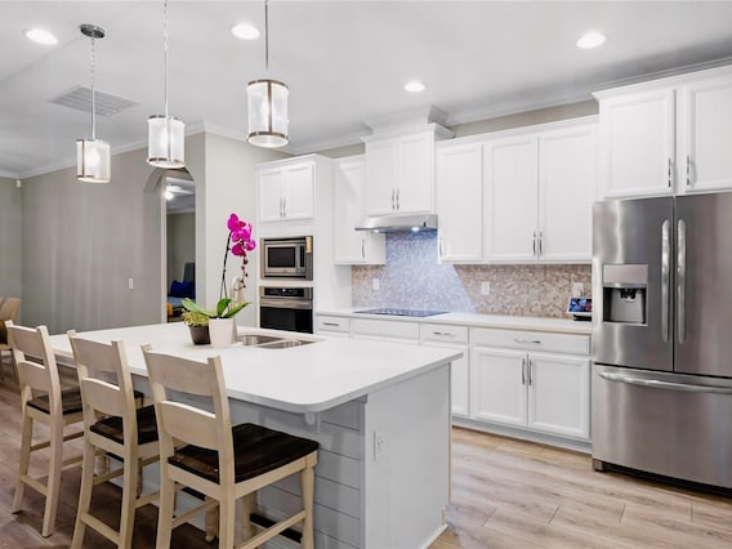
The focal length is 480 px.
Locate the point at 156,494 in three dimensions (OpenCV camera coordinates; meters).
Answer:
(-0.92, 0.96, 2.14)

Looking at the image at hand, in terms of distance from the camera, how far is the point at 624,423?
290 cm

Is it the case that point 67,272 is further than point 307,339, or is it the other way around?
point 67,272

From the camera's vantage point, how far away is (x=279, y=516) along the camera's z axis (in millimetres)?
2065

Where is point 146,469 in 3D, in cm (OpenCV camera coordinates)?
(-117, 104, 261)

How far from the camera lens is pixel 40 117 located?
466 cm

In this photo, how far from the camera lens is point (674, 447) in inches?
107

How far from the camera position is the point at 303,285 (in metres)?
4.58

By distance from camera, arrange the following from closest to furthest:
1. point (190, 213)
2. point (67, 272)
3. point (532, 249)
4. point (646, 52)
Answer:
point (646, 52), point (532, 249), point (67, 272), point (190, 213)

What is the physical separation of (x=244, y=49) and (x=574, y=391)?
3.09 m

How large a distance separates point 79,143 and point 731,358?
394cm

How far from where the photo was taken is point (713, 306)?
2.63 metres

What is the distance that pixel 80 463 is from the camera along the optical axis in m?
2.73

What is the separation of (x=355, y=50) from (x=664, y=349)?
2.61m

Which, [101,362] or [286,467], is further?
[101,362]

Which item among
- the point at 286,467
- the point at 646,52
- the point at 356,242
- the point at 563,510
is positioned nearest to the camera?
the point at 286,467

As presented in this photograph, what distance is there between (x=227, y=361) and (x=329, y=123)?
10.1 ft

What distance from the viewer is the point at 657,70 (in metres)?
3.22

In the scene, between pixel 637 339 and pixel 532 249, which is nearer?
pixel 637 339

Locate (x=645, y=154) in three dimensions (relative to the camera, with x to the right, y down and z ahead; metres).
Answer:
(1.74, -0.75, 2.95)

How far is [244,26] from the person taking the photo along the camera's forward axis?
2750 mm

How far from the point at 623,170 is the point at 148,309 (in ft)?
16.3

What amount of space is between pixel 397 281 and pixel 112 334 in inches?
101
